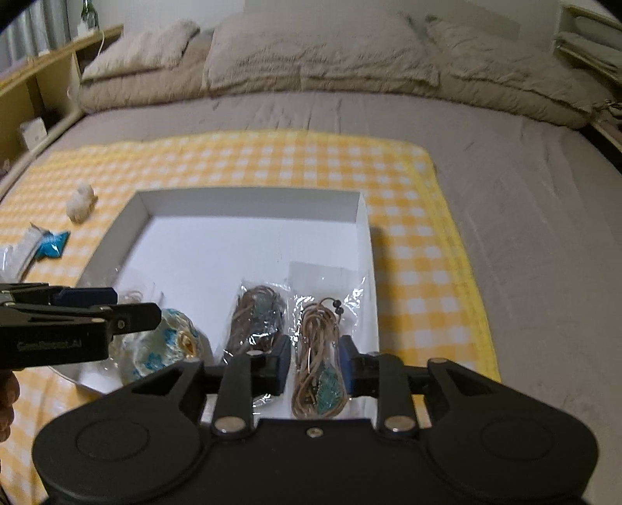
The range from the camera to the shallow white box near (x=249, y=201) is 0.356 m.
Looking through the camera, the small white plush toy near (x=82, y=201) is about 0.372 m away.
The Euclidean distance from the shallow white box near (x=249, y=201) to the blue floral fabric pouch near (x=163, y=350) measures 0.212 m.
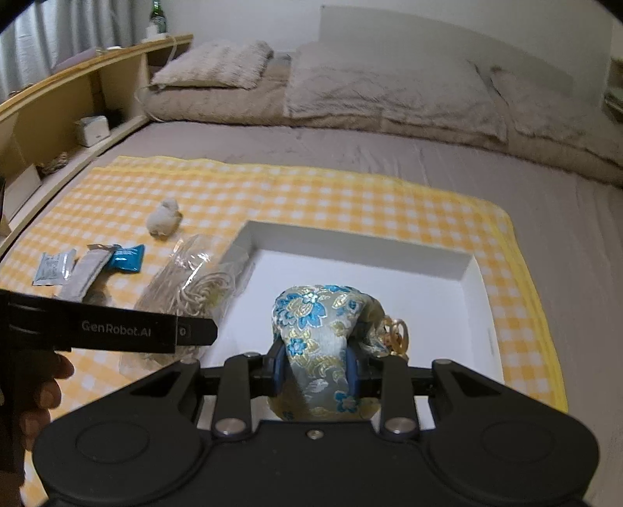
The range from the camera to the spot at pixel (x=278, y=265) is 0.392 m.
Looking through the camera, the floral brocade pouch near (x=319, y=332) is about 0.120 m away.
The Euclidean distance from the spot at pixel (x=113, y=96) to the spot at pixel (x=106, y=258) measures 0.891 m.
